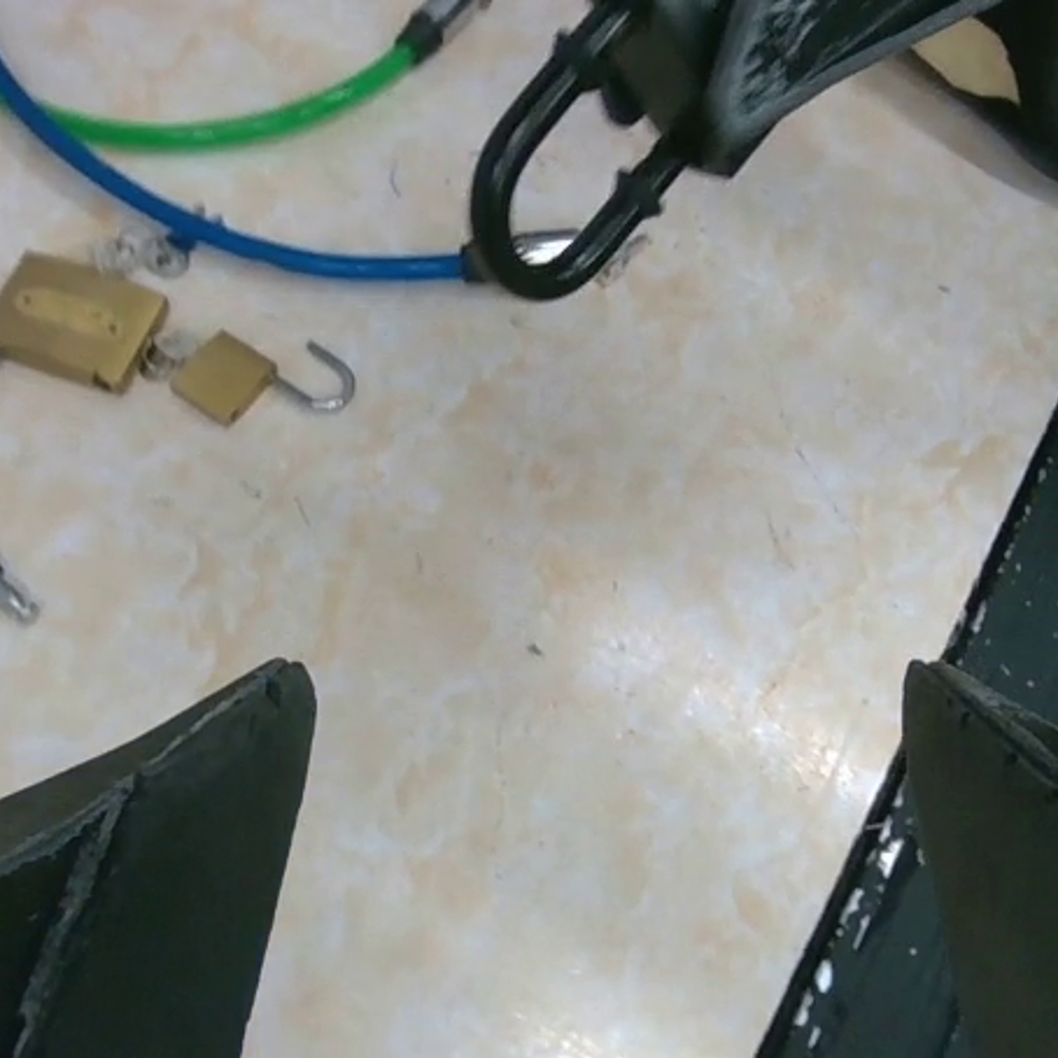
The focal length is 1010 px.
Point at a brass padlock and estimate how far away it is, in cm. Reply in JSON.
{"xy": [73, 320], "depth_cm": 44.6}
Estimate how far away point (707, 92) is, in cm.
18.9
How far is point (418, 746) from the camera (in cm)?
42.5
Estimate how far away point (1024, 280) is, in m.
0.581
